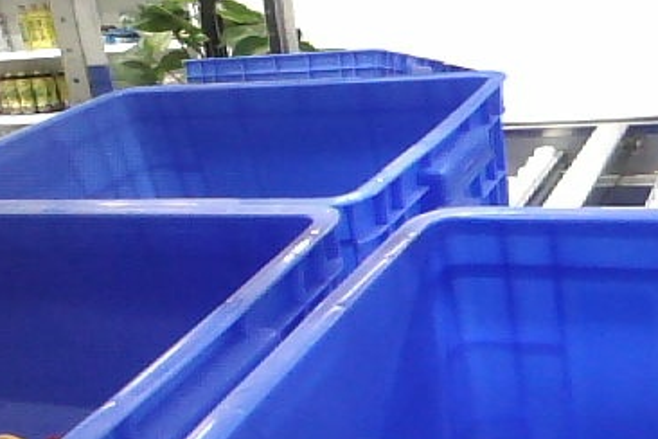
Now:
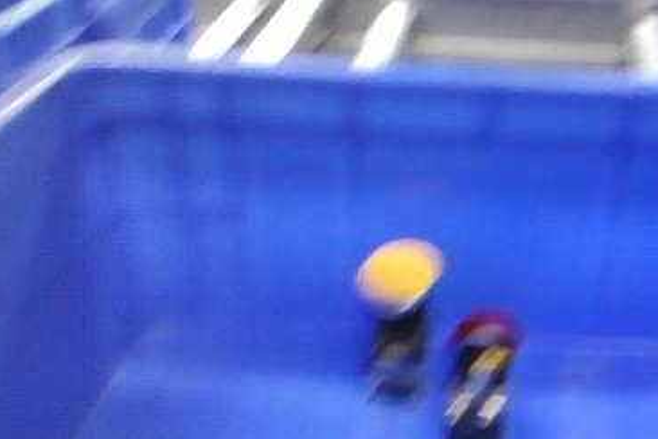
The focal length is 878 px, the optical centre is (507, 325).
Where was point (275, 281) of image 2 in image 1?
[593, 413]
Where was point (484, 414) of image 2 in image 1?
out of view
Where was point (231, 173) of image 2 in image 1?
[557, 312]
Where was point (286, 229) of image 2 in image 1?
[605, 363]
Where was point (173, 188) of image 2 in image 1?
[505, 326]
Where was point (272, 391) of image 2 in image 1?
out of view
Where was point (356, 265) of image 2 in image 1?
out of view
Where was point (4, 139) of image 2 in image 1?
[379, 289]
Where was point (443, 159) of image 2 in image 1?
out of view
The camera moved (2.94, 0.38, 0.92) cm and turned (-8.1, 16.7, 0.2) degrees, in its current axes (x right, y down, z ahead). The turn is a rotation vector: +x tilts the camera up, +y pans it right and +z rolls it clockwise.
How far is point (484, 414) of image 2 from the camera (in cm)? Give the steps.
Match in image 1: out of view, so can't triangulate
Estimated depth ≈ 41.3 cm
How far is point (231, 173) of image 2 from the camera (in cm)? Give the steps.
Match in image 1: (557, 312)
Lens distortion: small
Without the rotation = (557, 312) rotated by (8.1, -16.7, -0.2) degrees = (295, 184)
Parallax in x = 295 − 231 = 64 px
Pixels from centre = 295 − 507 = -212 px
Depth = (focal length × move right − pixels from centre × move ahead) ÷ parallax = (878 × 2.94 − (-212) × 0.92) ÷ 64 = (2581.32 − (-195.04)) ÷ 64 = 2776.36 ÷ 64 = 43.4 cm
